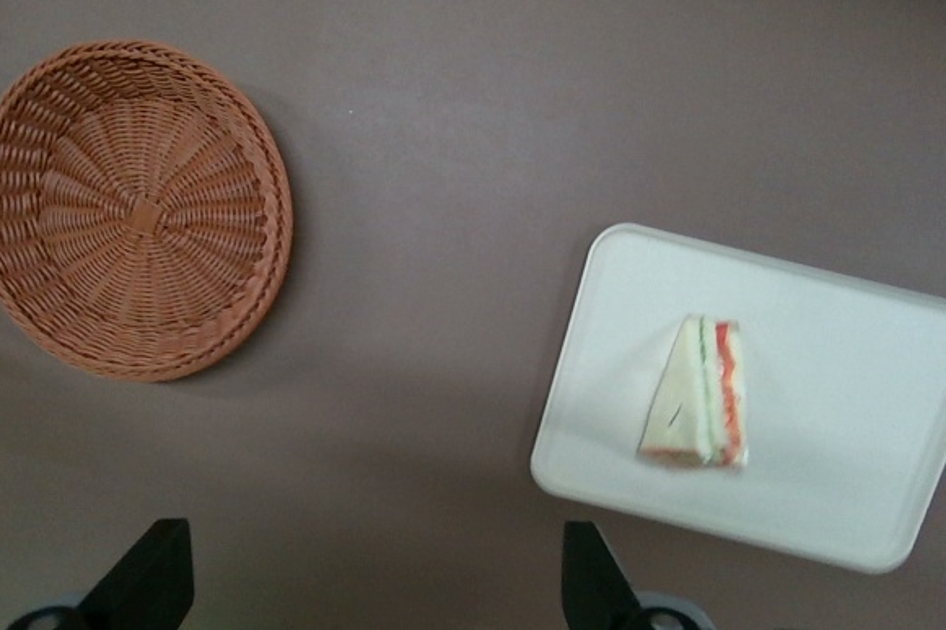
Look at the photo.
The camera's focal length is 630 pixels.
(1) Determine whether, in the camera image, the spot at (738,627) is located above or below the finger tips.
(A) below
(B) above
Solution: (A)
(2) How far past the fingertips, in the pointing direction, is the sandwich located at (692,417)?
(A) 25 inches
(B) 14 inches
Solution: (B)
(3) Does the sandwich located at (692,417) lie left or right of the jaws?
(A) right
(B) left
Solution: (A)
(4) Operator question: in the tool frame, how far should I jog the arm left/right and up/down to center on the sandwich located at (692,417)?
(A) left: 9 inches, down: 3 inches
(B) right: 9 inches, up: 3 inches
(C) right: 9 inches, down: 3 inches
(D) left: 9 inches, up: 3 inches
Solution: (C)
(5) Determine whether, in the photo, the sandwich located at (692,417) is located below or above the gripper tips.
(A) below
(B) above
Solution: (B)
